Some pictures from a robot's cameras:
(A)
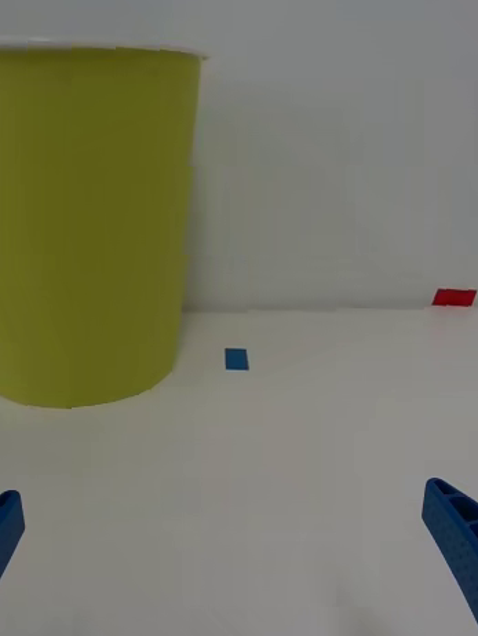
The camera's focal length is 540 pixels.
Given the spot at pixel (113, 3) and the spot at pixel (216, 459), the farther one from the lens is the spot at pixel (113, 3).
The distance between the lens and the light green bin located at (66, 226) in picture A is 32 centimeters.
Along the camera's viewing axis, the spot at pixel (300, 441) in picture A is 35 centimeters out.
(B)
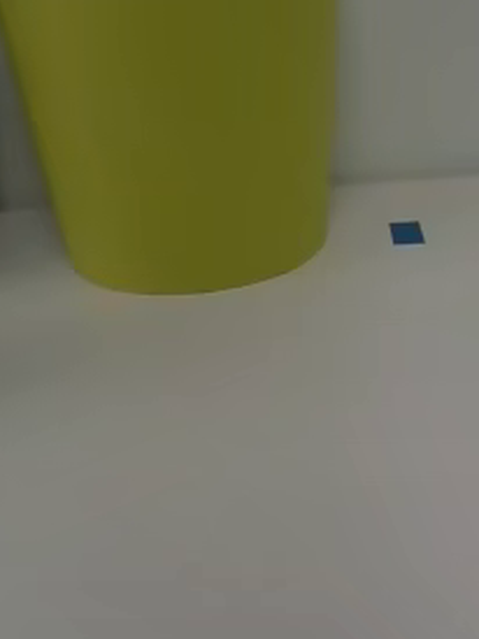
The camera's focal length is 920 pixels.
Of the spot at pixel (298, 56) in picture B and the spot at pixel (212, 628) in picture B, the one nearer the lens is the spot at pixel (212, 628) in picture B.
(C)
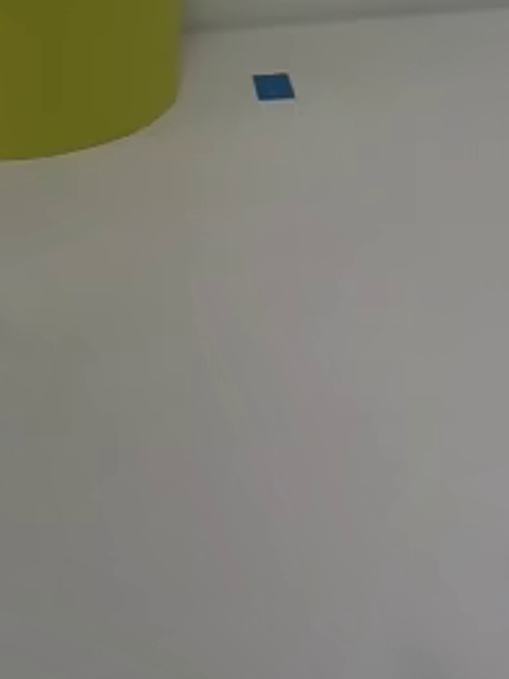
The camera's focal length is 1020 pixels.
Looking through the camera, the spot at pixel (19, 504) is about 27 centimeters away.
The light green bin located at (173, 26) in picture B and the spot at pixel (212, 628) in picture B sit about 28 centimeters from each other.
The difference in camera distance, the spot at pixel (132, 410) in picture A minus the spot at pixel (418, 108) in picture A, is -11 centimeters.
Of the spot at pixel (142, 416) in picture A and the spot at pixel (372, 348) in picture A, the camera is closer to the spot at pixel (142, 416) in picture A.
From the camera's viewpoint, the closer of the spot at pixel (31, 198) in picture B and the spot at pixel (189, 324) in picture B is the spot at pixel (189, 324) in picture B.
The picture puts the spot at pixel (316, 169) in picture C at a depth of 44 centimeters.
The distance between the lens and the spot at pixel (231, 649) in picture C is 23 centimeters.
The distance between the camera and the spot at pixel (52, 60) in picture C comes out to 43 centimeters.
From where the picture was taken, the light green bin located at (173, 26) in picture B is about 44 centimeters away.
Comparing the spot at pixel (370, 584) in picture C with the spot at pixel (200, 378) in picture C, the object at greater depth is the spot at pixel (200, 378) in picture C.
